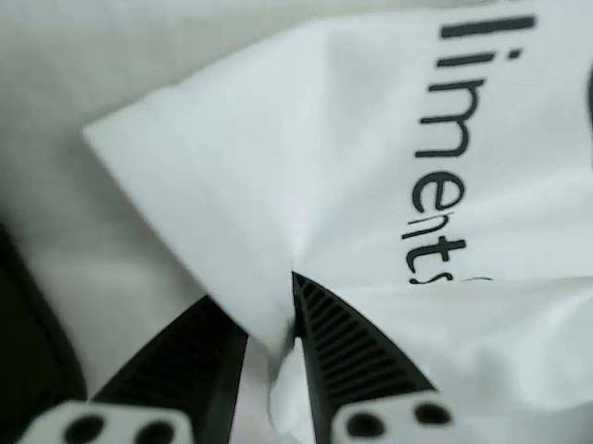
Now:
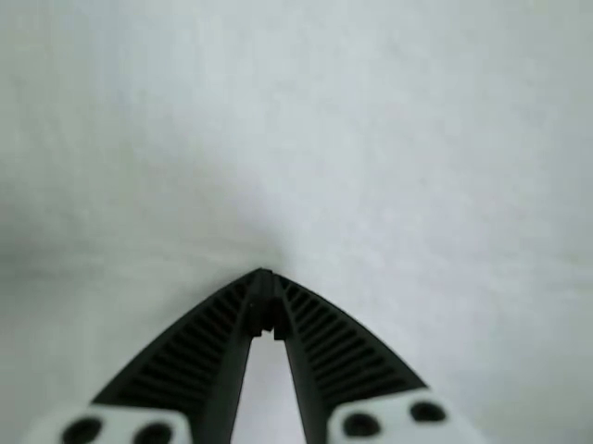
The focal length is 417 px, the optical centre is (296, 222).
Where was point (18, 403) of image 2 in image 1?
[125, 341]
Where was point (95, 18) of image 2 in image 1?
out of view
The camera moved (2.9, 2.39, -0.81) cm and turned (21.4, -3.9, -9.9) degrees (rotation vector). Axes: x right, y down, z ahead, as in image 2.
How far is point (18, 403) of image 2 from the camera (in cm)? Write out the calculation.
In image 1: (125, 341)
Lens distortion: small
With the camera's turn undone = (125, 341) rotated by (-21.4, 3.9, 9.9) degrees = (94, 494)
Shift in y = 494 - 403 = 91 px
Pixels from centre = 494 - 222 = 272 px
Depth = (focal length * move down - pixels from centre * move ahead) / shift = (417 * 2.39 - 272 * (-0.81)) / 91 = (996.63 - (-220.32)) / 91 = 1216.95 / 91 = 13.4 cm
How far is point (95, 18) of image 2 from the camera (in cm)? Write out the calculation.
In image 1: out of view, so can't triangulate
Depth: about 10.4 cm
